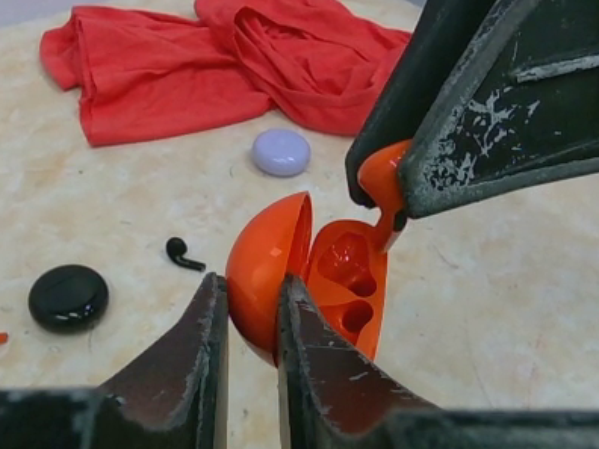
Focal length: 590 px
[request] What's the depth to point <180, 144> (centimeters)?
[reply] Maybe 51.0 centimeters.
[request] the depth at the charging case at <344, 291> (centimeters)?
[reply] 15.4 centimeters, roughly.
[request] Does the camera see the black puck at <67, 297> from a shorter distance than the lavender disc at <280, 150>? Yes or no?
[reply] yes
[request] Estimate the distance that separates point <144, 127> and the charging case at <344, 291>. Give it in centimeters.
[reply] About 39.6 centimeters.
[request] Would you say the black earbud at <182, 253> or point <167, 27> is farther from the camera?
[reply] Point <167, 27>, by depth.
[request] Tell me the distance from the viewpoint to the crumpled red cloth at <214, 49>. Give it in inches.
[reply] About 23.1 inches from the camera.
